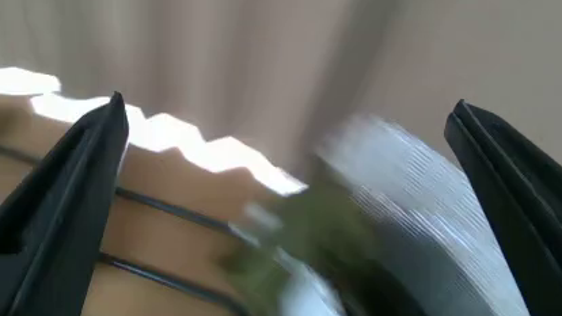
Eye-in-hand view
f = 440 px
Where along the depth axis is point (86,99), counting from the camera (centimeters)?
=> Estimated at 110.9 centimeters.
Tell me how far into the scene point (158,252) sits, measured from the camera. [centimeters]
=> 91.0 centimeters from the camera.
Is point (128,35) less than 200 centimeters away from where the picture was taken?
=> yes
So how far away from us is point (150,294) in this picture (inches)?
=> About 33.8 inches.
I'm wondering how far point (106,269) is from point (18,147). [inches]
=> About 15.0 inches.
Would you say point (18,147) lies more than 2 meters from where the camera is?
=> no
